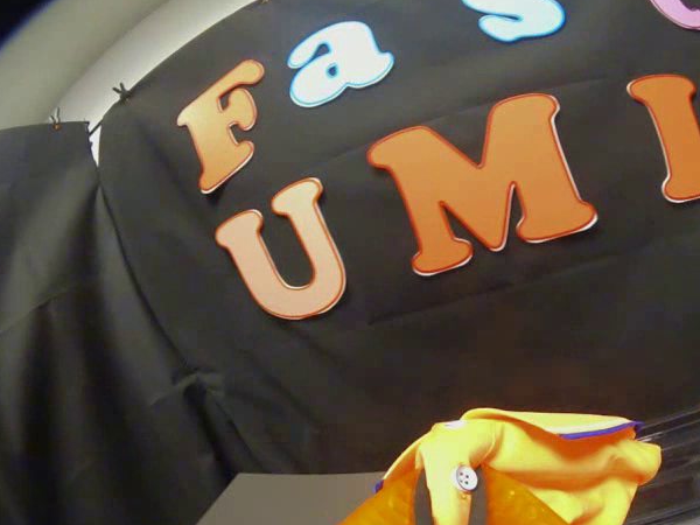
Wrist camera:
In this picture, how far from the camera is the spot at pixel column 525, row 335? Estimated at 73.1 cm.
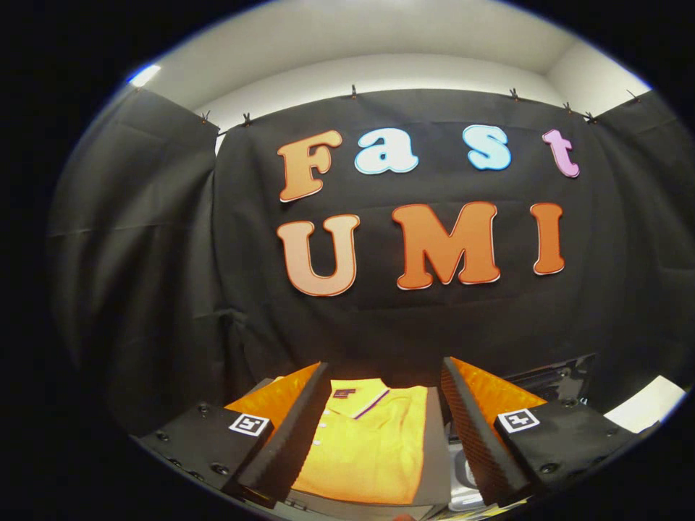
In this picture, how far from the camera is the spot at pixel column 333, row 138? Estimated at 92.0 cm.
